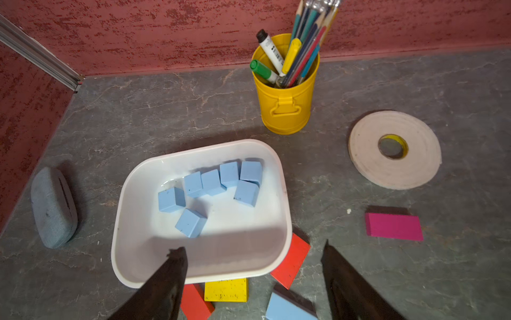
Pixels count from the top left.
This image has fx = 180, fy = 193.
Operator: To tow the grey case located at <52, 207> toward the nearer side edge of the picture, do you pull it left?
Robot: Yes
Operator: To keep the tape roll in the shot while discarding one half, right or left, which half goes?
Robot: Left
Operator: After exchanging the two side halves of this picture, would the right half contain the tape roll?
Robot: No
